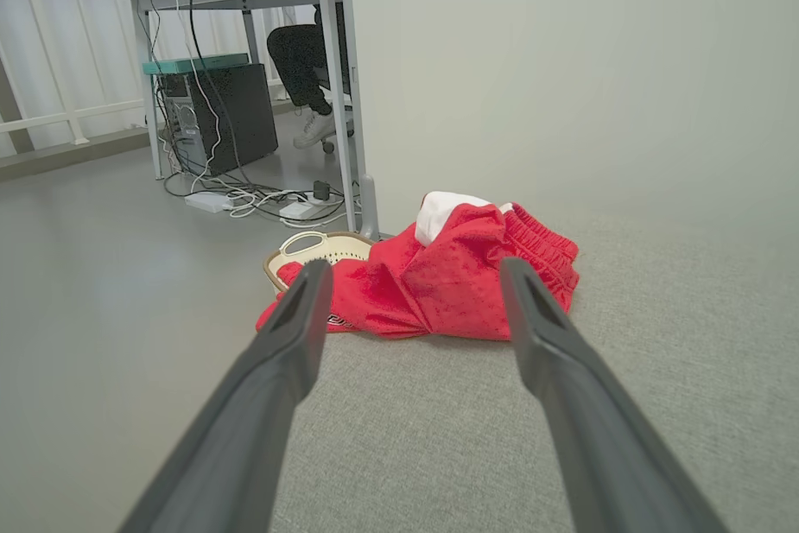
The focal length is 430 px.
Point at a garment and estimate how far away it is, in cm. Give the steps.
Position in the image: (423, 289)
Edges: (452, 335), (455, 204)
Span in pixels = √((455 − 452)² + (335 − 204)²) = 131 px
Physical span ≈ 9.6 cm
Distance from the camera = focal length × physical span ÷ span in pixels = 430 × 9.6 ÷ 131 = 31.5 cm
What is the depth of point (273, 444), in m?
0.07
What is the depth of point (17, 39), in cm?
216.1
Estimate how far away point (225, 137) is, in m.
2.10
